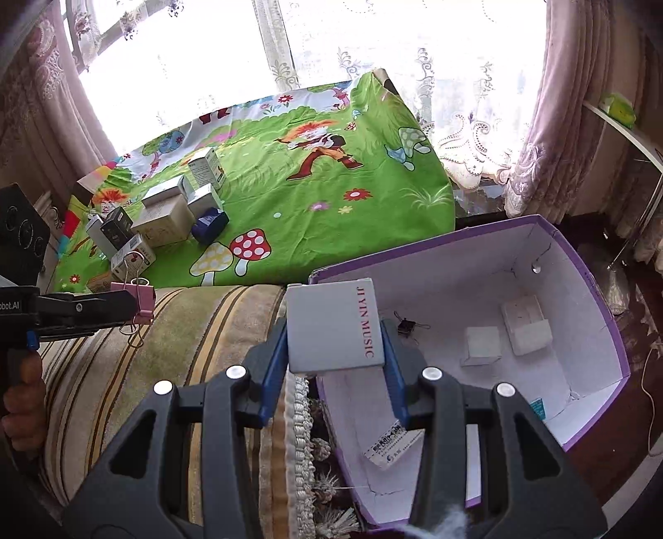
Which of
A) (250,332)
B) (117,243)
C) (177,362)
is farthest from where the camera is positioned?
(117,243)

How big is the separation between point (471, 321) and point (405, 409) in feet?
0.910

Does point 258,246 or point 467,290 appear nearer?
point 258,246

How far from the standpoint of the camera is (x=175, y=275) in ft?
0.948

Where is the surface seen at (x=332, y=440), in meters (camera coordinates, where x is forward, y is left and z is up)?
(0.148, 0.002, -0.131)

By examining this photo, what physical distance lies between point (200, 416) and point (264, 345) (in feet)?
0.128

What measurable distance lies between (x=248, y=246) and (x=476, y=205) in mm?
1048

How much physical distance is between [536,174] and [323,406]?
102.7 cm

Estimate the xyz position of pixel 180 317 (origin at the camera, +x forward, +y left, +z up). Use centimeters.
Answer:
(17.1, 12.3, -4.8)

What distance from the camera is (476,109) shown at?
69.9cm

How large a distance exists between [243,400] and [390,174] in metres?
0.325

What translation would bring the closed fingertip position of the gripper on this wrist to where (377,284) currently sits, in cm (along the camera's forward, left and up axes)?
(15.1, -4.6, 0.6)

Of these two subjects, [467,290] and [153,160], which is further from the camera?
[153,160]

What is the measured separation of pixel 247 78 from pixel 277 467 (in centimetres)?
89.3

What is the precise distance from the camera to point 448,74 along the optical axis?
0.600 metres

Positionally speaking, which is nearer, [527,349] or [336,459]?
[336,459]

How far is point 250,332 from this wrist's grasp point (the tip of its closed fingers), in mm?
81

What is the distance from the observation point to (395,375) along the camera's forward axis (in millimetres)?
83

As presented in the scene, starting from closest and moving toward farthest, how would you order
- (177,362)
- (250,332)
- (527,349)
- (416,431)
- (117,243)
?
(177,362)
(250,332)
(416,431)
(527,349)
(117,243)

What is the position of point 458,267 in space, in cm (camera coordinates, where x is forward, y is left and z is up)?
(29.2, -15.3, -1.2)

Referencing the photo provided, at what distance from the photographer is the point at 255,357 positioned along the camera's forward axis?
0.284 ft

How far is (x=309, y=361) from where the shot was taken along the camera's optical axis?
0.097 m

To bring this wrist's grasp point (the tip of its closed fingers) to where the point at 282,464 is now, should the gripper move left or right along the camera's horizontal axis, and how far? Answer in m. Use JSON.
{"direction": "left", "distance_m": 0.030}

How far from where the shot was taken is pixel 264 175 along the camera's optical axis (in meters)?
0.408

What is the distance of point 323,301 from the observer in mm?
110

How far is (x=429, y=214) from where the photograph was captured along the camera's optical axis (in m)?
0.280

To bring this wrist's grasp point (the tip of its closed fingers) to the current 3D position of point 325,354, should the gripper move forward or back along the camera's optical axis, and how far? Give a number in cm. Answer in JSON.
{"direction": "back", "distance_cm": 3.1}
